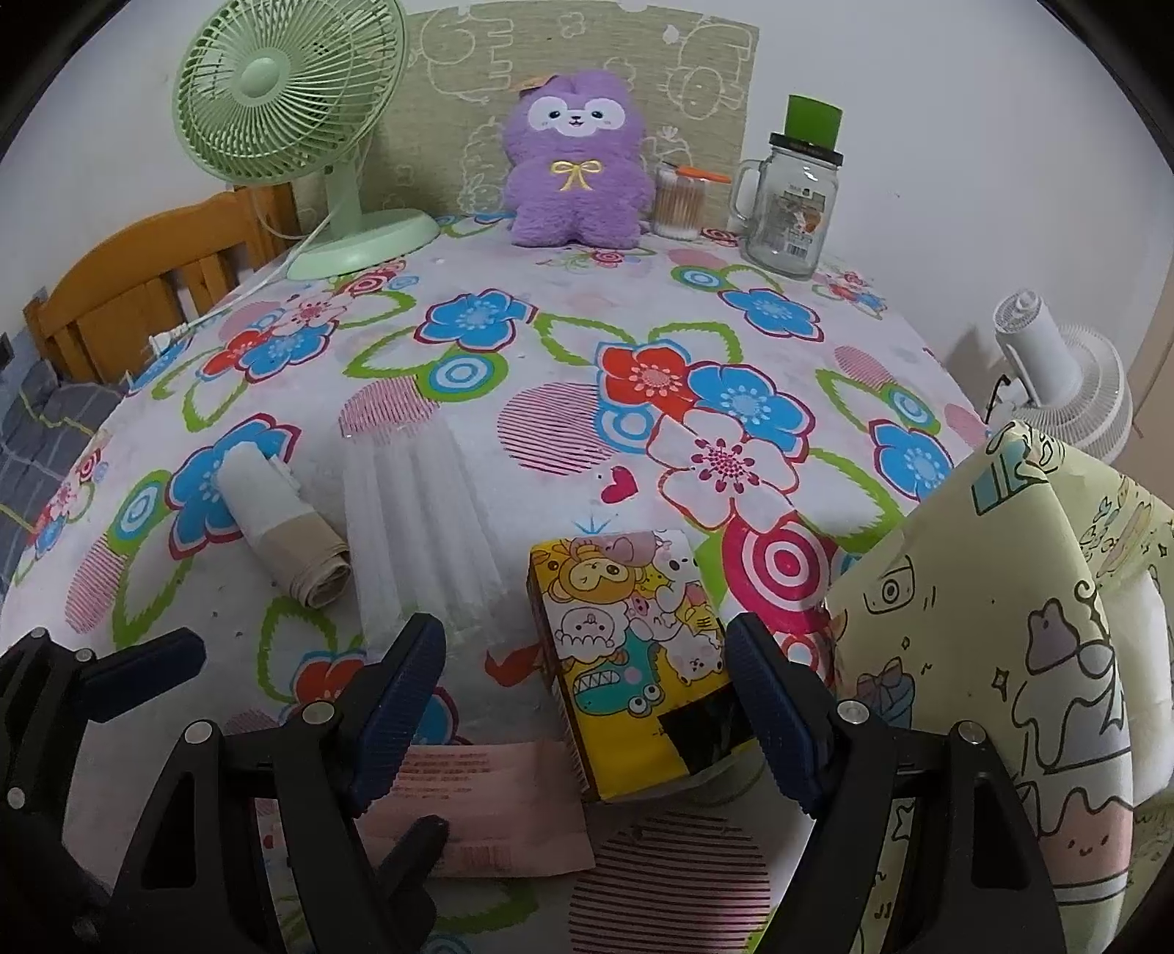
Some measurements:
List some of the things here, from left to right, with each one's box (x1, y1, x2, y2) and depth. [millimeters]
- rolled white cloth: [216, 442, 351, 608]; 135 mm
- clear plastic bag: [343, 413, 559, 743]; 161 mm
- pink packet: [357, 740, 595, 878]; 97 mm
- purple plush toy: [503, 70, 654, 249]; 307 mm
- yellow cartoon box: [528, 531, 751, 801]; 114 mm
- glass mason jar: [730, 133, 842, 280]; 335 mm

